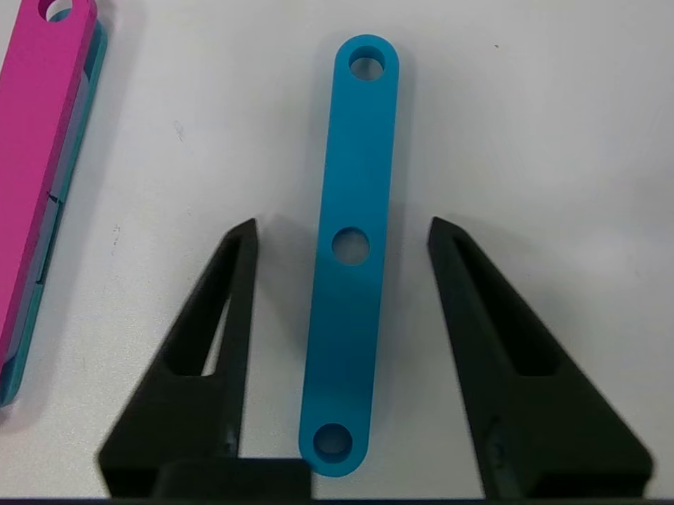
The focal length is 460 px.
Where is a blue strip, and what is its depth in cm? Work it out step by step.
Location: (349, 266)
Opposite edges: (330, 477), (369, 35)
Size in pixels = √((369 − 330)² + (477 − 35)²) = 444 px
Actual size ≈ 11.1 cm
Distance from the camera = focal length × actual size ÷ size in pixels = 460 × 11.1 ÷ 444 = 11.5 cm
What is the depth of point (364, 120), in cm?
11.7
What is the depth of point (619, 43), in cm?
12.4
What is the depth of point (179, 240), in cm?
12.3
